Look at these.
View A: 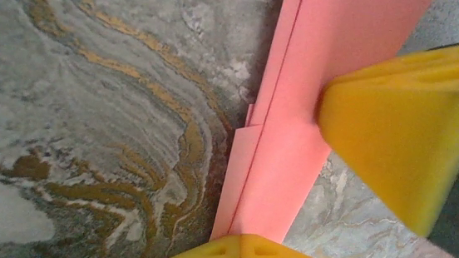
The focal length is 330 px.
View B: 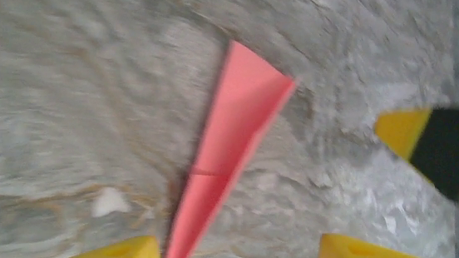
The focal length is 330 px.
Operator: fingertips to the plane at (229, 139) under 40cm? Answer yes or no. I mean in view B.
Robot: yes
